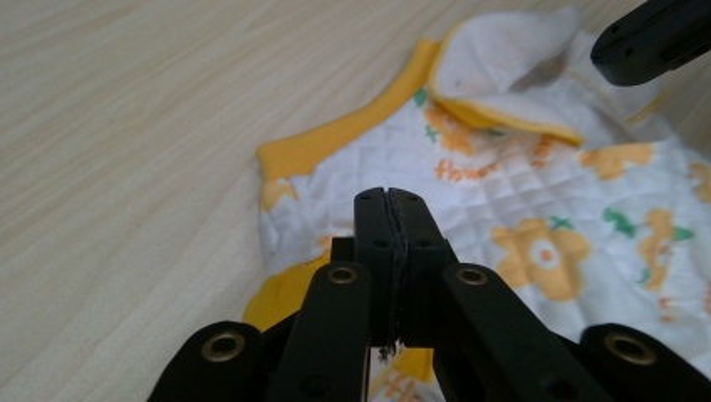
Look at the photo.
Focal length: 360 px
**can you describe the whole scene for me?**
a white quilted piece of children's clothing with yellow trim and an orange flower print lies on a pale wood-grain surface. a black gripper reaches in from the bottom, and part of another black object pokes in at the top right.

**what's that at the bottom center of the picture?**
it's a black robot gripper with its two fingers closed together.

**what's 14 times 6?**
84

**From where the camera sits, does the spot at pixel (404, 61) lie nearer than the spot at pixel (86, 245)? Yes or no?**
No

**What's the distance to the printed fabric @ (535, 201) from the camera position? Give it in centimetres.**
14.6

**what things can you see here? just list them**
baby garment, wooden surface, black gripper parts

**depth from camera for the spot at pixel (493, 173)
Give it in centimetres.**
16.1

